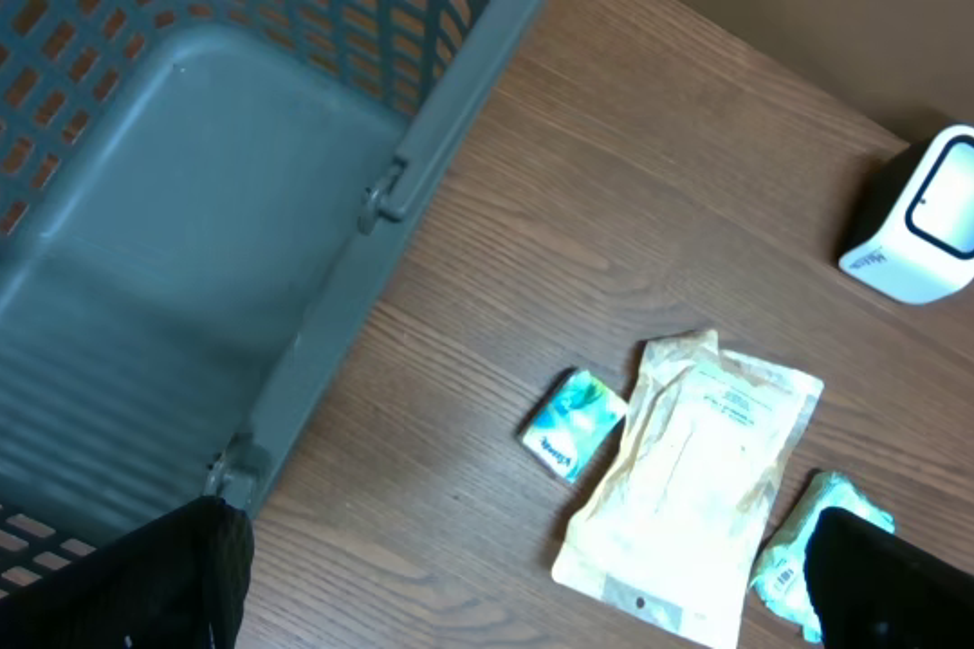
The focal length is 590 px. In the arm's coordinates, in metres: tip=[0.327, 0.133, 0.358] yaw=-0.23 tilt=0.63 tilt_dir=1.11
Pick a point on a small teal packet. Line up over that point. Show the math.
Small teal packet: pixel (581, 413)
Going straight down, the gripper lands at: (439, 440)
Error right in the picture ≈ 0.104 m
Error up in the picture ≈ 0.022 m
Picture right, in the arm's axes = (cos(yaw), sin(yaw)) = (cos(-0.23), sin(-0.23)) = (0.974, -0.228)
Picture up, in the arm's axes = (-sin(yaw), cos(yaw)) = (0.228, 0.974)
Move = error right × picture right + error up × picture up = 0.104 × (0.974, -0.228) + 0.022 × (0.228, 0.974) = (0.106, -0.002) m
Goal = tip + move = (0.327, 0.133) + (0.106, -0.002) = (0.433, 0.131) m
Length of the move = √(0.106² + (-0.002)²) = 0.106 m
Lined up already (within 0.02 m)? 0.106 ≥ 0.02, so no
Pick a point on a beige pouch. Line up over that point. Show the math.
Beige pouch: pixel (666, 530)
Going straight down, the gripper lands at: (439, 440)
Error right in the picture ≈ 0.168 m
Error up in the picture ≈ -0.064 m
Picture right, in the arm's axes = (cos(yaw), sin(yaw)) = (cos(-0.23), sin(-0.23)) = (0.974, -0.228)
Picture up, in the arm's axes = (-sin(yaw), cos(yaw)) = (0.228, 0.974)
Move = error right × picture right + error up × picture up = 0.168 × (0.974, -0.228) + (-0.064) × (0.228, 0.974) = (0.149, -0.101) m
Goal = tip + move = (0.327, 0.133) + (0.149, -0.101) = (0.476, 0.032) m
Length of the move = √(0.149² + (-0.101)²) = 0.180 m
Lined up already (within 0.02 m)? 0.180 ≥ 0.02, so no
